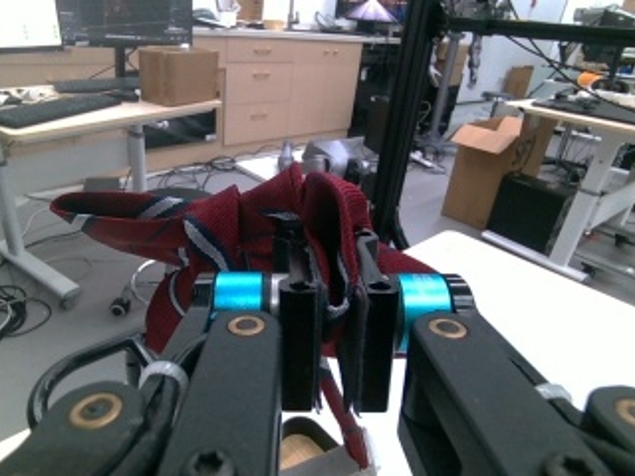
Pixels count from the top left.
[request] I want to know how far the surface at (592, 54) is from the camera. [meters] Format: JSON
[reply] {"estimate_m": 3.36}
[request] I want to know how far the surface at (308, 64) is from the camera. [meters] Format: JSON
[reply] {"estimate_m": 3.17}
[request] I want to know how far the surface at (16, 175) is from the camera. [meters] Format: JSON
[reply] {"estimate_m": 1.47}
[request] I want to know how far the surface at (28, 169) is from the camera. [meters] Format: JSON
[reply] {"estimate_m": 1.50}
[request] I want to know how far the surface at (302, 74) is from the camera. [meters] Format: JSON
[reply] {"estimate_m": 3.17}
